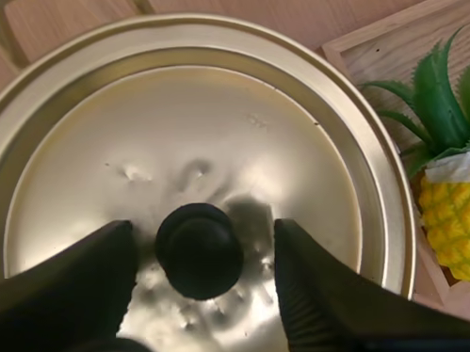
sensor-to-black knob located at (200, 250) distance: 10.6 cm
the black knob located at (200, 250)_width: 2.4 cm
